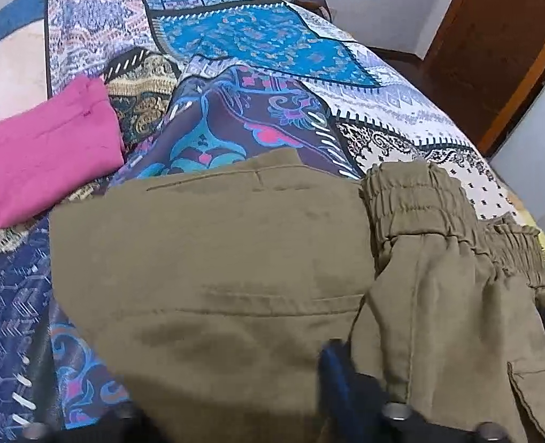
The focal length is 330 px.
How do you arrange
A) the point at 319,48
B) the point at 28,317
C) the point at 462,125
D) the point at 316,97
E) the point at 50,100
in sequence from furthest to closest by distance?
the point at 462,125 > the point at 319,48 > the point at 50,100 > the point at 316,97 > the point at 28,317

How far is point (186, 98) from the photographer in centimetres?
21.5

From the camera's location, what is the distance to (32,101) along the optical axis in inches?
12.12

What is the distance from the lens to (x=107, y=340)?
0.339 feet

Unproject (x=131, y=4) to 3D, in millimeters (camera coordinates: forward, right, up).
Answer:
(416, -223, 367)

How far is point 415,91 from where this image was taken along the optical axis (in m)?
0.386

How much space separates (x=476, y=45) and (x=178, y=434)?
2.303 metres

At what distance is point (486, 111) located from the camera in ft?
5.411

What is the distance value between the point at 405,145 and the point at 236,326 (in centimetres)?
25.0

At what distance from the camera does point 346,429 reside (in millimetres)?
74

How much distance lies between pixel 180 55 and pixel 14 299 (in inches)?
12.54

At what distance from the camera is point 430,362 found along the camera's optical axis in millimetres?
107

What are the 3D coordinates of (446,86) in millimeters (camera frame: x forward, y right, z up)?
(1862, 1165, 947)

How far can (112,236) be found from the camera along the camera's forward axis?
0.123 metres

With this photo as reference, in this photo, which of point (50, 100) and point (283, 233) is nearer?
point (283, 233)

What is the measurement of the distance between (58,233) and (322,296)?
0.118 metres

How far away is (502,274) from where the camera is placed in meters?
0.152

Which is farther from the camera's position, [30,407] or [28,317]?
[28,317]

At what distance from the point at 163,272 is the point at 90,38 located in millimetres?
406

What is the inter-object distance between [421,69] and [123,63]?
228.2 cm

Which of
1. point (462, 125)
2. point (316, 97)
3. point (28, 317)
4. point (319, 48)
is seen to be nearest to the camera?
point (28, 317)

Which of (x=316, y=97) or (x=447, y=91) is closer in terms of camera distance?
(x=316, y=97)

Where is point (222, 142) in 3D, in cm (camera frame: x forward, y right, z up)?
(20.4, -3.1, 5.1)
